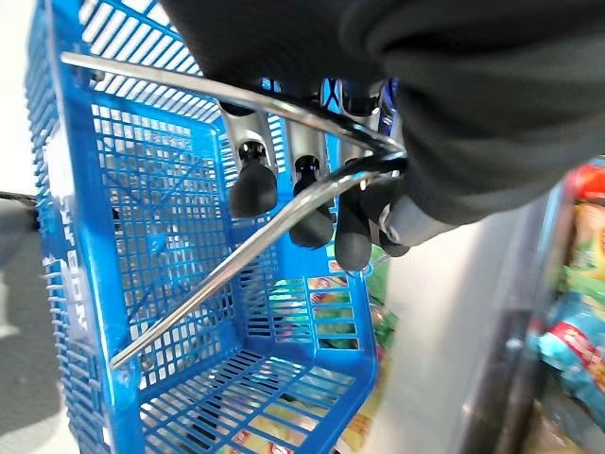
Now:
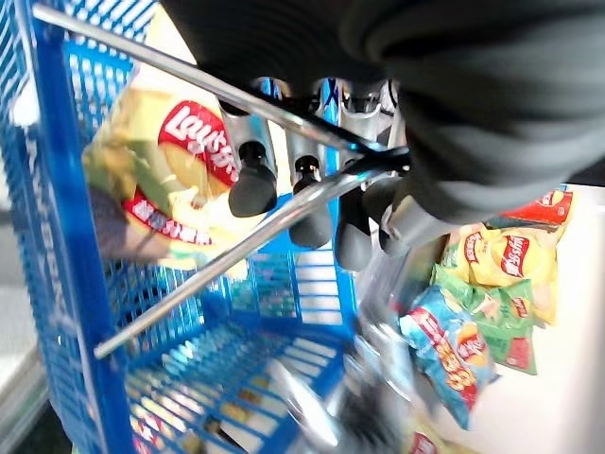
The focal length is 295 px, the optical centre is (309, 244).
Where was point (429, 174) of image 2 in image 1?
on the gripper
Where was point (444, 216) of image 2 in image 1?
on the gripper
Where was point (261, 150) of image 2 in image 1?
on the gripper
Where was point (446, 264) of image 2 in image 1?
[580, 265]
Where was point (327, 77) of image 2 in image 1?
on the gripper
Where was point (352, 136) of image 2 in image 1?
on the gripper
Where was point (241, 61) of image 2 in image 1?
on the gripper
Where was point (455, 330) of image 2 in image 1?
out of view
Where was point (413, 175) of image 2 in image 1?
on the gripper
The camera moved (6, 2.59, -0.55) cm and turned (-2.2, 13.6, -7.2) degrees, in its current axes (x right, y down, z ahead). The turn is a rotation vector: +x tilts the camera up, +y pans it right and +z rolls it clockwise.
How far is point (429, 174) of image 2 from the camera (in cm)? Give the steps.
In image 1: it moves with the camera, so can't triangulate
Depth ≈ 7.2 cm
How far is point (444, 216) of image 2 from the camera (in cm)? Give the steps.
In image 1: it moves with the camera, so can't triangulate
Depth ≈ 8.1 cm
